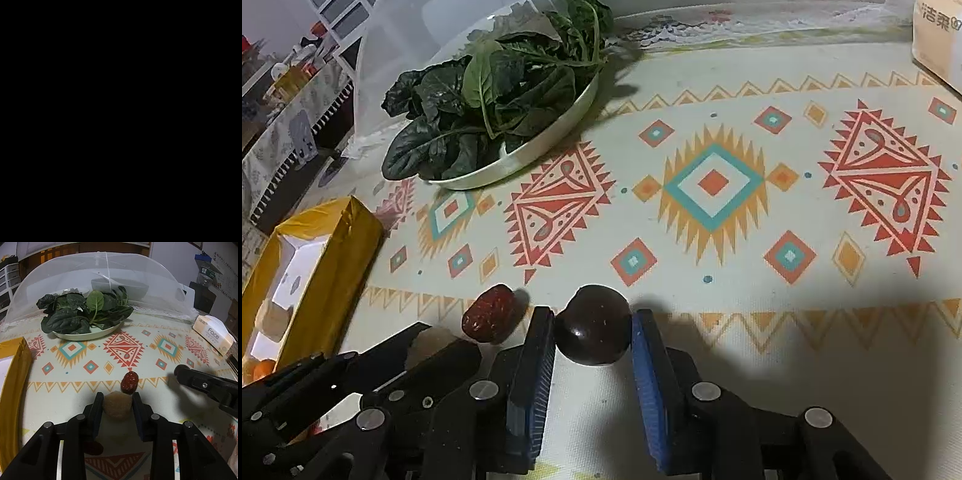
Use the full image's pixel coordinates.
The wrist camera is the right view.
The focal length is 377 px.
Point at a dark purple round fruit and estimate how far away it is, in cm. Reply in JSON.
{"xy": [595, 333], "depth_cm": 11.5}
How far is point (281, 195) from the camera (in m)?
1.081
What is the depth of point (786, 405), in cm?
10.7
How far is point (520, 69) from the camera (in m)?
0.218
